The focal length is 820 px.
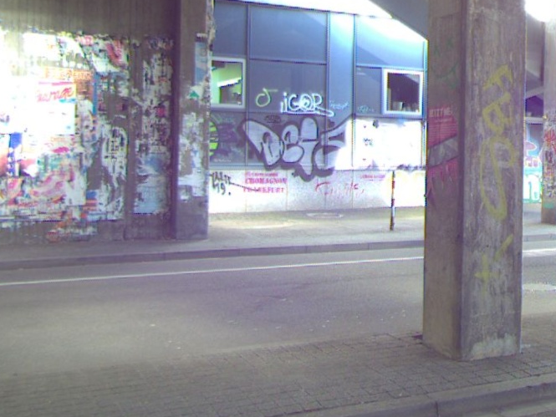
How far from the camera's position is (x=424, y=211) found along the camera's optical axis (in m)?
5.43

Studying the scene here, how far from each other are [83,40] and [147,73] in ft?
3.17

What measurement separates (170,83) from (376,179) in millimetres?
6436

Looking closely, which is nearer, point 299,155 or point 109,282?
point 109,282

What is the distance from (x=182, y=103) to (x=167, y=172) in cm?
102

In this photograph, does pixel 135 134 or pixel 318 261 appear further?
pixel 135 134

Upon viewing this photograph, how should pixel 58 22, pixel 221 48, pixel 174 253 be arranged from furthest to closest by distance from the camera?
pixel 221 48, pixel 58 22, pixel 174 253

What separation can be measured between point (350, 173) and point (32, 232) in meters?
7.24

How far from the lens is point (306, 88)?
17290mm

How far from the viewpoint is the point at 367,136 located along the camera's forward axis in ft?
58.2

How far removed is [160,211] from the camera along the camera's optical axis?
512 inches

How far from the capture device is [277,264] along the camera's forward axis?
34.0 feet

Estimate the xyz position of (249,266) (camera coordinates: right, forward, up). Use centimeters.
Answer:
(-29, 1017, -65)

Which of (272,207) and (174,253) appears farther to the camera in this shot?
(272,207)

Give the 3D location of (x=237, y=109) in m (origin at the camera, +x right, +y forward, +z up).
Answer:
(-0.76, 16.85, 1.89)

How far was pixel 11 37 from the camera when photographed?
12.2 m

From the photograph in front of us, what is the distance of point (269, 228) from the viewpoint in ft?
44.8

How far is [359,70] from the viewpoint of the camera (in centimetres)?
1762

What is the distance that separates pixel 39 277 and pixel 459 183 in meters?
5.85

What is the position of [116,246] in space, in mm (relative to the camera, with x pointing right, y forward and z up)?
(-2049, 11676, -464)

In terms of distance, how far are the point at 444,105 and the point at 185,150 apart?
8.03 m

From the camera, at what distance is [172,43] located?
12.7 meters

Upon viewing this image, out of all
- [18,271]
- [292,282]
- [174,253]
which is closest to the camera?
[292,282]
